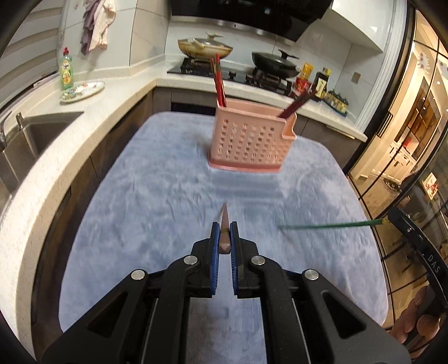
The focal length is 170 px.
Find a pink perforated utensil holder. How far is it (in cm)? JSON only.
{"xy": [252, 140], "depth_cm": 34.5}
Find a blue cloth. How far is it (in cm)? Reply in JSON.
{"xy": [161, 197], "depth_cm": 30.7}
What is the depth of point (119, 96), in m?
0.439
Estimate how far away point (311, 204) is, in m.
0.368
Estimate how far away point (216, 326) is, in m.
0.176
